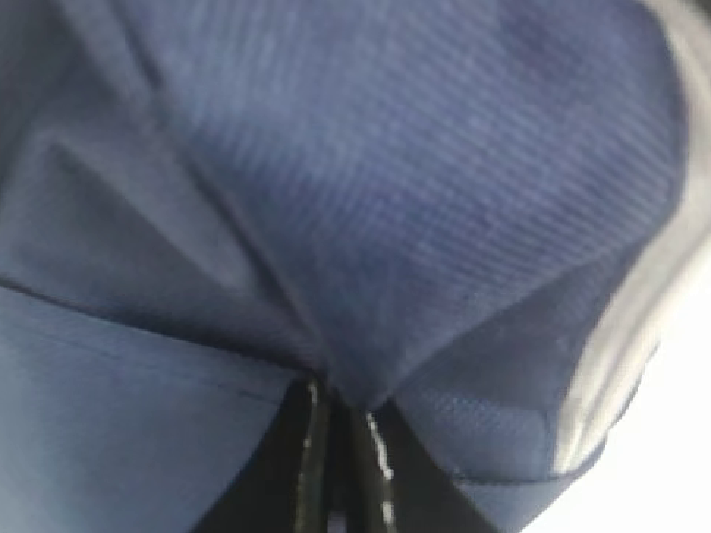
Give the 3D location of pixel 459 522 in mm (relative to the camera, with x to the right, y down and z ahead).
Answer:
(11, 28, 80)

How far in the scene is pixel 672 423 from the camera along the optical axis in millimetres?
365

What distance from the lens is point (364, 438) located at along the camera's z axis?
97 mm

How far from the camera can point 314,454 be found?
94mm

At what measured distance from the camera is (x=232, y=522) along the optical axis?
0.078 metres

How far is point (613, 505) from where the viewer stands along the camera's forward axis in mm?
335

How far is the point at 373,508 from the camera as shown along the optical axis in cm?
8.3

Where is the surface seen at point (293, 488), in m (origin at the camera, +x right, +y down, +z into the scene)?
(-0.007, 0.026, 0.085)

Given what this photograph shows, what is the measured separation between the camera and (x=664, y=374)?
14.67 inches

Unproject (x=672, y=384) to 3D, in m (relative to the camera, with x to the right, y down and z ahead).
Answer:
(0.156, 0.058, 0.373)

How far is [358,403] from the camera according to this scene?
4.24 inches

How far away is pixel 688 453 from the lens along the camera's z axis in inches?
14.31
